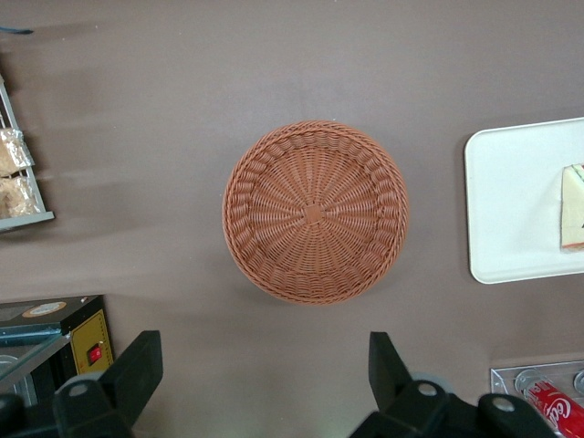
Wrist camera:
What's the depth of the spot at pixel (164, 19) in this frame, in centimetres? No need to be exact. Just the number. 56
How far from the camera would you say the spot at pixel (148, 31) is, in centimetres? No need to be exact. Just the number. 57
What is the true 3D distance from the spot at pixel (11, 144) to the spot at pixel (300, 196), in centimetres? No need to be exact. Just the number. 47
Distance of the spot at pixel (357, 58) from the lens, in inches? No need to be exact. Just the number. 22
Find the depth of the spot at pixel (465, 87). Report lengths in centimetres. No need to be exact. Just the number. 57
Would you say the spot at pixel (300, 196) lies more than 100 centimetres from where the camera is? No.
